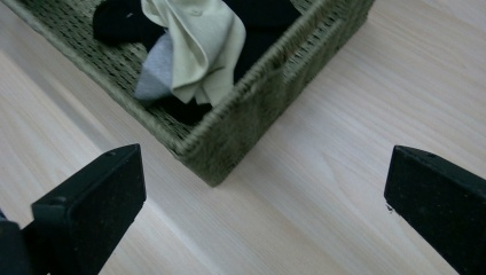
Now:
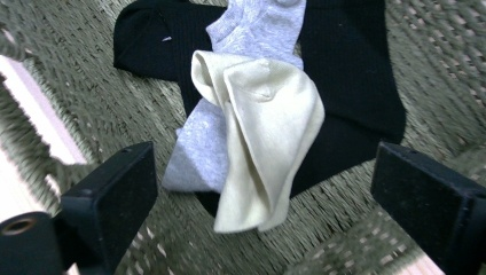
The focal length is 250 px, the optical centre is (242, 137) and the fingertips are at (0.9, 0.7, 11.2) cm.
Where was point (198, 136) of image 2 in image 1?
[157, 58]
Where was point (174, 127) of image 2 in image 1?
[142, 65]
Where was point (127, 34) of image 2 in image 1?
[101, 20]
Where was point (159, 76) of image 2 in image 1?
[127, 36]
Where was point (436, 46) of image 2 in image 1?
out of view
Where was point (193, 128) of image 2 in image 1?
[153, 55]
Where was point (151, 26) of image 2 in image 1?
[118, 11]
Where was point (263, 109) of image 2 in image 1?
[195, 20]
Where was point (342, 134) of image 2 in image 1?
[263, 40]
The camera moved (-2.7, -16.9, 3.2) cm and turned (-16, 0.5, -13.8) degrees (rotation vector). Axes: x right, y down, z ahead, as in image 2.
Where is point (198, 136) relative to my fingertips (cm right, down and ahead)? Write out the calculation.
Match in image 1: (157, 58)
Lens distortion: small
With the camera's turn undone = (157, 58) rotated by (16, -0.5, 13.8) degrees = (175, -51)
Parallax in y = -51 - 136 = -187 px
Pixels from centre = -51 - 137 = -188 px
Depth = (focal length * move down - pixels from centre * move ahead) / parallax = (250 * (-16.9) - (-188) * 3.2) / (-187) = (-4225 - (-601.6)) / (-187) = -3623.4 / (-187) = 19.4 cm
Right of the camera = (x - centre x) * depth / focal length = (198 - 242) * 19.4 / 250 = -3.4 cm
Down from the camera = (y - centre y) * depth / focal length = (136 - 137) * 19.4 / 250 = -0.1 cm
From the fingertips = (right, down, depth) - fingertips = (-3.4, -0.1, 19.4) - (0.9, 0.7, 11.2) = (-4.3, -0.8, 8.2) cm
Is that point where the fingertips would close? no
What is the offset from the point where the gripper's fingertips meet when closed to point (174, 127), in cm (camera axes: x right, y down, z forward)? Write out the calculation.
Match in image 1: (142, 65)
Lens distortion: small
With the camera's turn undone = (142, 65) rotated by (16, -0.5, 13.8) degrees = (157, -47)
Parallax in y = -47 - 127 = -174 px
Pixels from centre = -47 - 137 = -184 px
Depth = (focal length * move down - pixels from centre * move ahead) / parallax = (250 * (-16.9) - (-184) * 3.2) / (-174) = (-4225 - (-588.8)) / (-174) = -3636.2 / (-174) = 20.9 cm
Right of the camera = (x - centre x) * depth / focal length = (174 - 242) * 20.9 / 250 = -5.7 cm
Down from the camera = (y - centre y) * depth / focal length = (127 - 137) * 20.9 / 250 = -0.8 cm
From the fingertips = (right, down, depth) - fingertips = (-5.7, -0.8, 20.9) - (0.9, 0.7, 11.2) = (-6.6, -1.5, 9.7) cm
Is that point where the fingertips would close? no
